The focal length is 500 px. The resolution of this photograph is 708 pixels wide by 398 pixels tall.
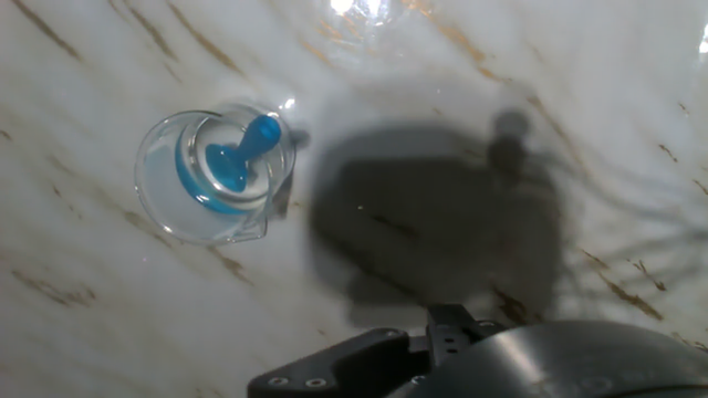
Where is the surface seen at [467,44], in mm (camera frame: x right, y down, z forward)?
(82, -120, 385)

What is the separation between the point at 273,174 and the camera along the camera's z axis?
0.403 meters

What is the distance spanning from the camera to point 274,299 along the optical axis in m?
0.447

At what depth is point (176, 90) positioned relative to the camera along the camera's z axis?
1.301 feet

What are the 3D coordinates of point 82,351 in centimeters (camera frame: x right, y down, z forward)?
(-25.7, 13.8, 46.3)

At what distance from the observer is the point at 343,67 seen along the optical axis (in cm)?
39.1

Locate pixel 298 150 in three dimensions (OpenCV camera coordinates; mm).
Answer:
(-52, -41, 409)

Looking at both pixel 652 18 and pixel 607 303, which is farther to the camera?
pixel 607 303

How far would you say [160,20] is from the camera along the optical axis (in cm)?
38.2

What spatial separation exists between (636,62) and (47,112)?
0.466 metres

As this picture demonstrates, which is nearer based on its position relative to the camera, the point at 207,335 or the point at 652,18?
the point at 652,18

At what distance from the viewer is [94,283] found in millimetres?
445

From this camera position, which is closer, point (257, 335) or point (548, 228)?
point (548, 228)

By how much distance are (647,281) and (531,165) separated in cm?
15.0

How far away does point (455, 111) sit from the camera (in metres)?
0.399

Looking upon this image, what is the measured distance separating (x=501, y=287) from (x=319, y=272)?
16.1 centimetres

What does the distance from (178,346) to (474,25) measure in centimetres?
37.6

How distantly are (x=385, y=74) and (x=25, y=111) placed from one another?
0.950ft

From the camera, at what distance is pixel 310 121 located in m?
0.402

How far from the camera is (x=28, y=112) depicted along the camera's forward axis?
1.321ft

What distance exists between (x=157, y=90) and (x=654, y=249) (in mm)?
432
